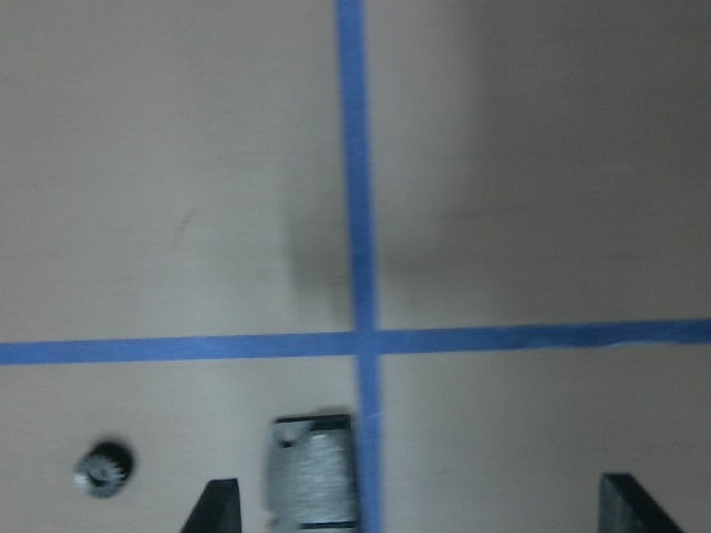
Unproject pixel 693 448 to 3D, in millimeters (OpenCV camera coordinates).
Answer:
(145, 78, 245)

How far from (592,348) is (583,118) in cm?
9.3

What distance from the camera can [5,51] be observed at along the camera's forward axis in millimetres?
249

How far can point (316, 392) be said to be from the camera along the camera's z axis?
0.26 meters

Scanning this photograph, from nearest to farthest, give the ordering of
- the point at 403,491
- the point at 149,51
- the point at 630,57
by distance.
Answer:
the point at 630,57, the point at 149,51, the point at 403,491

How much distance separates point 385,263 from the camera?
0.804 feet

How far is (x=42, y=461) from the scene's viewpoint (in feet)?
0.93

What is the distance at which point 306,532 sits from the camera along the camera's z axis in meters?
0.27

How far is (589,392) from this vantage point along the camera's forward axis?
0.25m

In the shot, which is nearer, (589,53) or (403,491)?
(589,53)

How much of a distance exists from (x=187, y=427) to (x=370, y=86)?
17.0cm

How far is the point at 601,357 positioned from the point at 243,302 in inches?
6.04

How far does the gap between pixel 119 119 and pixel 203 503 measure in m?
0.17

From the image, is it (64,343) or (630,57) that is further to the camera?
(64,343)

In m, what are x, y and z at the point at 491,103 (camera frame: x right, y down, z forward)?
(0.053, -0.064, 0.229)

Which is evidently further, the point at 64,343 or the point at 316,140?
the point at 64,343

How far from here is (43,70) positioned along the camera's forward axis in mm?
248

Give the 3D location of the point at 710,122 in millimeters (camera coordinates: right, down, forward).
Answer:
(136, -55, 221)

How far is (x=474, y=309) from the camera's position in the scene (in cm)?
24.4

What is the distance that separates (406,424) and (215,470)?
0.303 ft

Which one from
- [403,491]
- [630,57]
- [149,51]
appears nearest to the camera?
[630,57]

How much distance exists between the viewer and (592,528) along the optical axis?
0.26m

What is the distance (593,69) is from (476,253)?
0.08m
